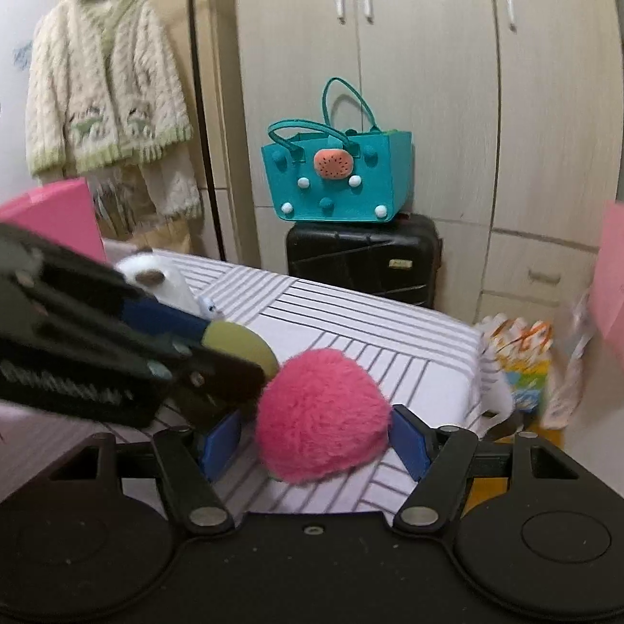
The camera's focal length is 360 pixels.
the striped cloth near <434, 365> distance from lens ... 20.0 cm
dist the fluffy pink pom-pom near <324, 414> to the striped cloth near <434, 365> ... 9.5 cm
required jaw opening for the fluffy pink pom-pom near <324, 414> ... 5.3 cm
